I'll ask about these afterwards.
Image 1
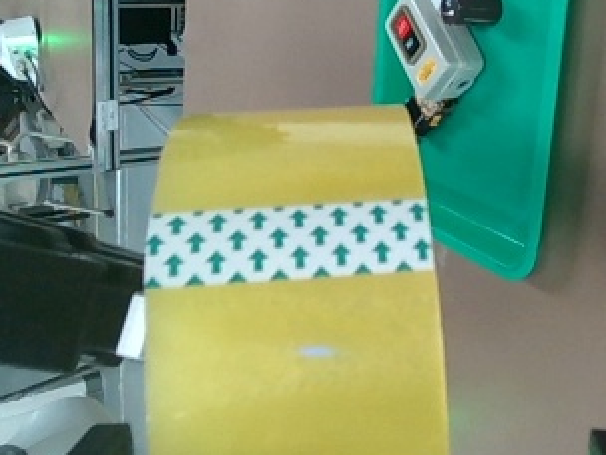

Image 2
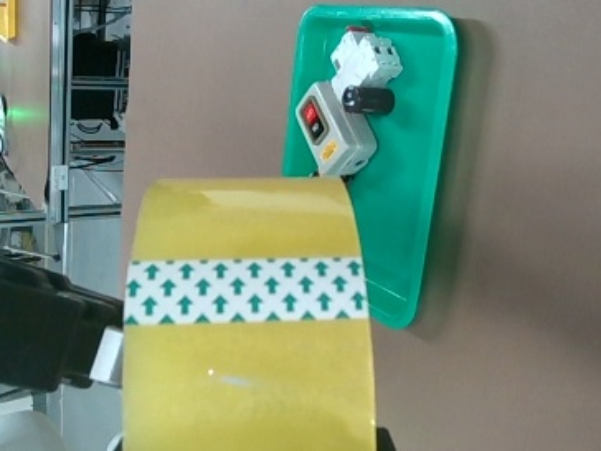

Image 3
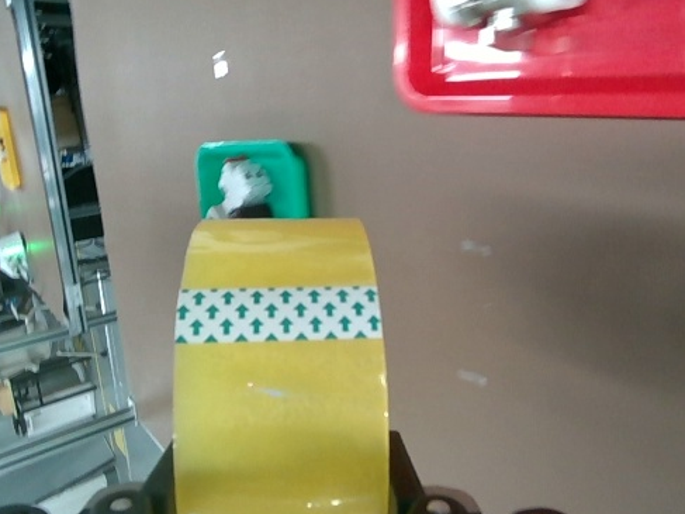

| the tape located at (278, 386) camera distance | 12.8 cm |
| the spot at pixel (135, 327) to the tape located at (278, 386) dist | 133.7 cm |
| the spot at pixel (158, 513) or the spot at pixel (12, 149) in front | the spot at pixel (158, 513) |
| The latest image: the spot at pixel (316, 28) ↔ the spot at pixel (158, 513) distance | 56.3 cm |
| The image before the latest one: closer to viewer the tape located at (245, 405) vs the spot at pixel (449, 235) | the tape located at (245, 405) |
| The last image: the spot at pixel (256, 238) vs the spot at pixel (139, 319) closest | the spot at pixel (256, 238) |
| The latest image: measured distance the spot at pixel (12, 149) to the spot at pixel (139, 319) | 135.4 cm |
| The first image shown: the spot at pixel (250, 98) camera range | 121.1 cm |
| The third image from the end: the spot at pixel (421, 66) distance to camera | 72.3 cm |
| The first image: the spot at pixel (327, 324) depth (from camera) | 13.8 cm |
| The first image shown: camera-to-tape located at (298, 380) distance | 13.7 cm |
